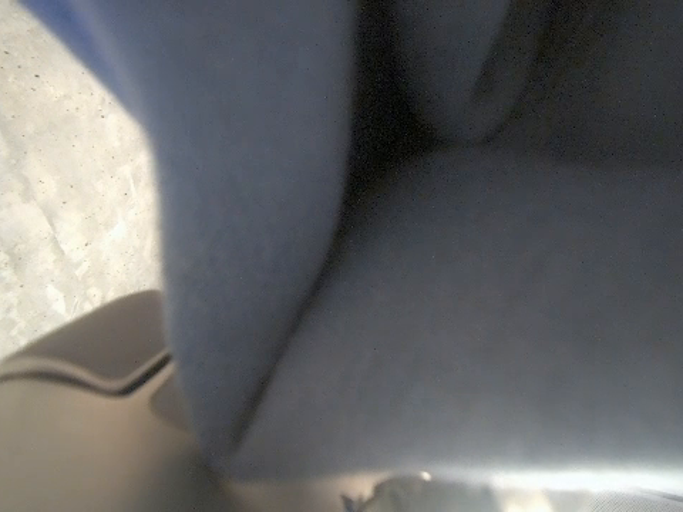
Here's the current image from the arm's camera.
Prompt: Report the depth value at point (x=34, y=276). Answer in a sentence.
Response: The depth is 22.5 inches.

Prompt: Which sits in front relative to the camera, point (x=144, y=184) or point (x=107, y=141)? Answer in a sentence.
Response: It looks like point (x=107, y=141) is nearer.

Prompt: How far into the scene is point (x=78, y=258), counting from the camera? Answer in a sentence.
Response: The depth is 25.9 inches.

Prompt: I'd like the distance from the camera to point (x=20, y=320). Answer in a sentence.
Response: The depth is 22.2 inches.

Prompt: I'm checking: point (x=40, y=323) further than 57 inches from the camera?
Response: no

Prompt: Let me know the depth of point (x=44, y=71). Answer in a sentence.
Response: I'd estimate 20.2 inches.

